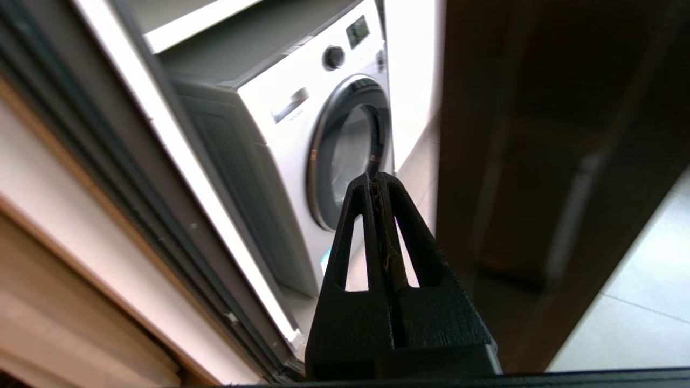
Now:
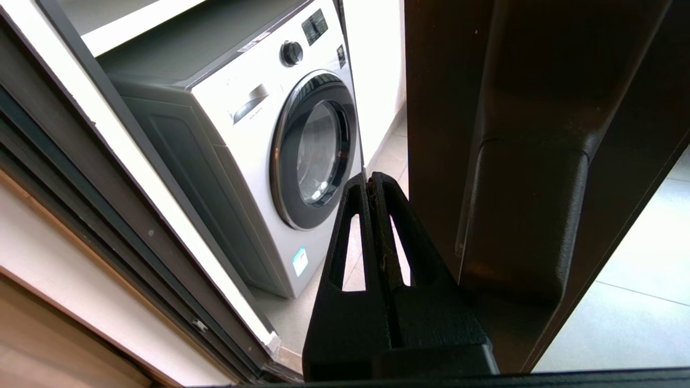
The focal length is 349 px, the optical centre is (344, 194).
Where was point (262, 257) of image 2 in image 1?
[291, 255]
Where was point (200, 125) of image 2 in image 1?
[244, 124]
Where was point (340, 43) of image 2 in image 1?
[380, 48]
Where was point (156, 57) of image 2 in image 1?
[205, 56]
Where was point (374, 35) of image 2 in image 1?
[412, 41]
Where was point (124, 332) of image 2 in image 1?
[163, 319]
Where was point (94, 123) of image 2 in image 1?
[151, 119]
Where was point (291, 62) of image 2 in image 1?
[333, 66]
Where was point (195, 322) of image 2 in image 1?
[227, 314]
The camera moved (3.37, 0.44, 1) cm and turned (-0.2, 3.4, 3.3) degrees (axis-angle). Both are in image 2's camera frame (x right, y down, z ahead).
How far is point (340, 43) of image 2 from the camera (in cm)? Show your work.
Match in image 1: (380, 48)
Lens distortion: small
With the camera's turn undone = (380, 48) rotated by (0.2, -3.4, -3.3) degrees = (351, 46)
Parallax in x = 351 - 340 = 11 px
Pixels from centre = 351 - 344 = 7 px
Depth = (focal length × move right - pixels from centre × move ahead) / parallax = (349 × 3.37 - 7 × 1) / 11 = (1176.13 - 7) / 11 = 1169.13 / 11 = 106.3 cm
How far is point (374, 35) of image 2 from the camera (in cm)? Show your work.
Match in image 1: (412, 41)
Lens distortion: small
With the camera's turn undone = (412, 41) rotated by (0.2, -3.4, -3.3) degrees = (382, 38)
Parallax in x = 382 - 374 = 8 px, too small to triangulate
Depth by eye ≈ 135.9 cm
